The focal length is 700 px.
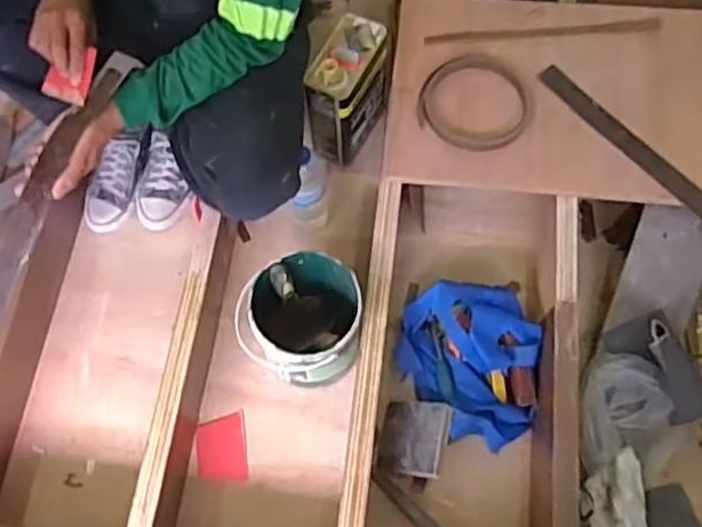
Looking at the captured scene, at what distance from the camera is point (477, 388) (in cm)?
117.1

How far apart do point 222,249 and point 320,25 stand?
1.805ft

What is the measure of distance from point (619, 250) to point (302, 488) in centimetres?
70.2

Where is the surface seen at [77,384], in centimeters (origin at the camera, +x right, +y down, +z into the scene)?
(-48.8, 21.2, 121.9)

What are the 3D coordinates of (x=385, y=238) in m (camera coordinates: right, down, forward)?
(0.052, -0.044, 1.171)

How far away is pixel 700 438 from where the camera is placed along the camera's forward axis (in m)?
1.19

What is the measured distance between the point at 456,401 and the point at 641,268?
37.7cm

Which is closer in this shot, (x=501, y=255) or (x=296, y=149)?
(x=296, y=149)

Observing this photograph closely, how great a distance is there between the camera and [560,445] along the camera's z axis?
1052 millimetres

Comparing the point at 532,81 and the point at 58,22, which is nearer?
the point at 58,22

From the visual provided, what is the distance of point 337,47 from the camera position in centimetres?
117.5

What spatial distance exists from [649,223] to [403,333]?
446 millimetres

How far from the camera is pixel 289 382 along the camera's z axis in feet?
3.94

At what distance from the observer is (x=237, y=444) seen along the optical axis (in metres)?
1.18

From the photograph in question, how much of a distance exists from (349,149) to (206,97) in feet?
1.22

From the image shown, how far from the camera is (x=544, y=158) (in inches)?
46.44

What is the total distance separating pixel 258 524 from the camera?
1139 millimetres

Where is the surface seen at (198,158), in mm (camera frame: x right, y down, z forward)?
(-233, -159, 1029)

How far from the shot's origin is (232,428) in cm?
119.4

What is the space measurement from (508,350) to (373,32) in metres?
0.58
